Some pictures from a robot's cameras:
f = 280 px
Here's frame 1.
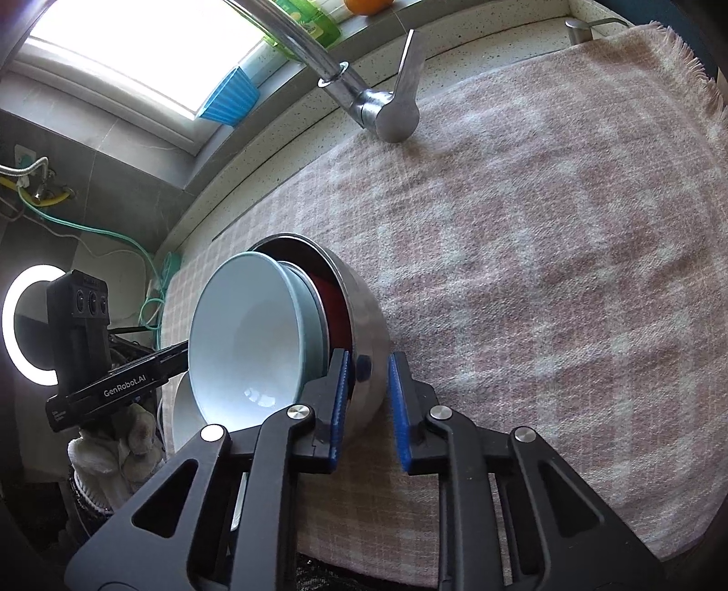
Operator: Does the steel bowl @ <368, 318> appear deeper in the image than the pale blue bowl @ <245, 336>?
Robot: no
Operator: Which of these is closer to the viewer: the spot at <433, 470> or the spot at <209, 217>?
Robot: spot at <433, 470>
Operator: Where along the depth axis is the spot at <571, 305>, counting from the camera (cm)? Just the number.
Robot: 12.6
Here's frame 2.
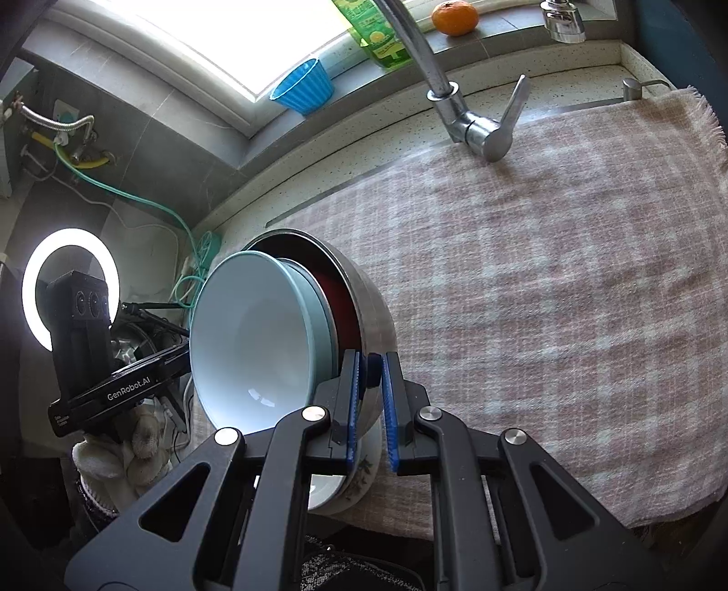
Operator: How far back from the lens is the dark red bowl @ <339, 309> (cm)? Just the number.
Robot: 12.8
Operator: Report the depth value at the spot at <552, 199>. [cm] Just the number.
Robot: 21.1
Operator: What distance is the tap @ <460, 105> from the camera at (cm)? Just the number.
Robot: 23.8
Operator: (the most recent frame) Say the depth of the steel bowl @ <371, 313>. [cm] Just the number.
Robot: 13.1
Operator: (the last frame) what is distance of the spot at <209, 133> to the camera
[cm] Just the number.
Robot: 46.6
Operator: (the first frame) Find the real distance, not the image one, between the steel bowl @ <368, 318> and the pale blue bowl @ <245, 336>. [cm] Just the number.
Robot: 8.4
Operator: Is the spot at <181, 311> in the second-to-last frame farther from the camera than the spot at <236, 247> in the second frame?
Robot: no
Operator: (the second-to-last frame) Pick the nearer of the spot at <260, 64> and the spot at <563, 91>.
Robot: spot at <563, 91>
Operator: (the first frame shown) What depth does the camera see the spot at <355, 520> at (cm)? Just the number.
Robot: 16.3
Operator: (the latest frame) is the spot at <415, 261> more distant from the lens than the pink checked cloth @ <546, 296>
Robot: yes
